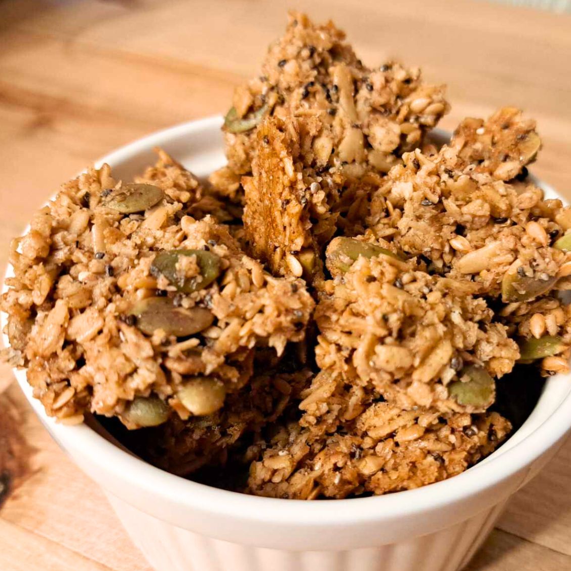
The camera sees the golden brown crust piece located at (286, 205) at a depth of 168 mm.
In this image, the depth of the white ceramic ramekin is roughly 159 mm.
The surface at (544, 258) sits 168 mm from the camera.
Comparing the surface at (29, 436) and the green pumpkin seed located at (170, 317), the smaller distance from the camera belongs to the green pumpkin seed located at (170, 317).
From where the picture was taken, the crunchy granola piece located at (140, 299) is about 159 mm away.
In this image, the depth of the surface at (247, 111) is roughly 191 mm.
